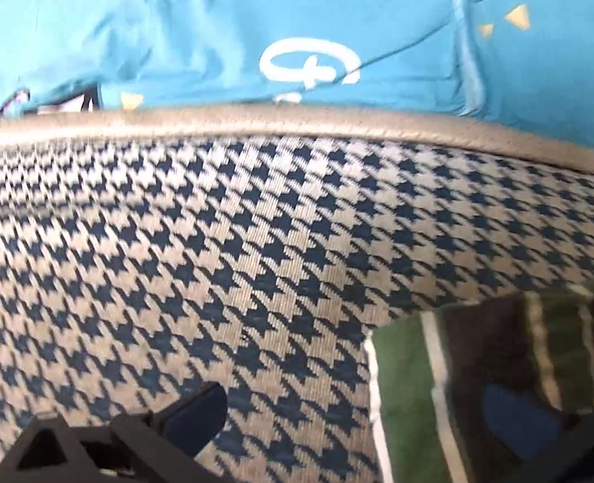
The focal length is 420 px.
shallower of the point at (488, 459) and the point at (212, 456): point at (488, 459)
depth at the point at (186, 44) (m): 0.319
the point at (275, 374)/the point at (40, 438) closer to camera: point at (40, 438)
